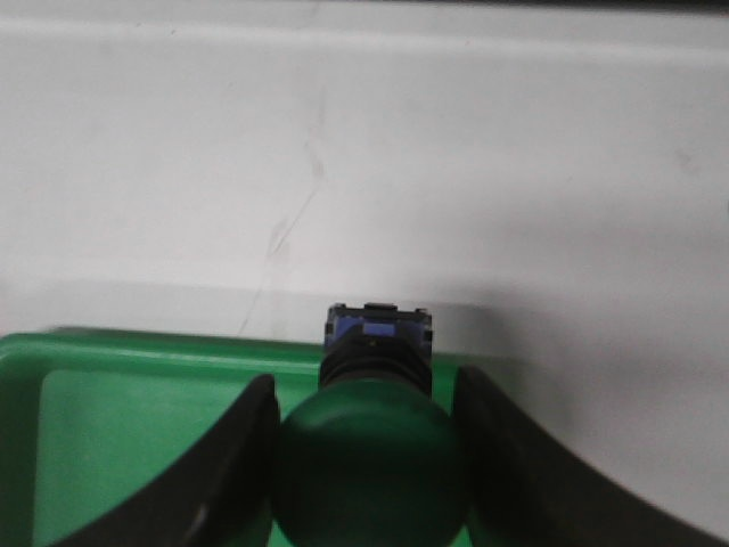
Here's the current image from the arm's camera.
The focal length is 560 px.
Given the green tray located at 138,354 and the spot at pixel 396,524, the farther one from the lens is the green tray located at 138,354.
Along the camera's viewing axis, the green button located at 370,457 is 96 millimeters out.
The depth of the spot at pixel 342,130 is 277 millimeters.
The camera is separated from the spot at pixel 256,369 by 251 millimeters.
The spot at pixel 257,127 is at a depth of 280 millimeters.
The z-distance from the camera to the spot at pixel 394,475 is 96 millimeters.
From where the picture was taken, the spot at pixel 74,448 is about 282 millimeters away.
